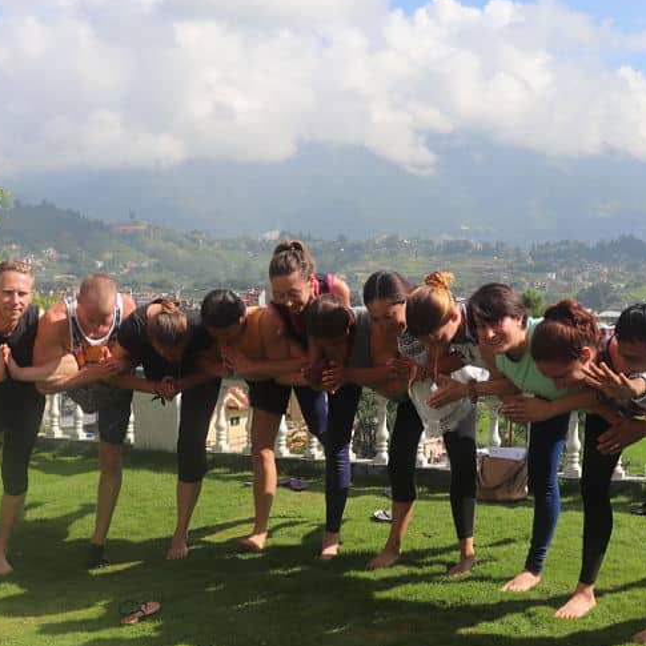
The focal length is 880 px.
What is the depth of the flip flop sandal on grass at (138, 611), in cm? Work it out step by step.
Edges: (120, 615), (161, 609)
Actual size ≈ 23.4 cm
Size in pixels = √((161 - 120)² + (615 - 609)²) = 41 px
Distance = focal length × actual size / size in pixels = 880 × 23.4 / 41 = 502.2 cm
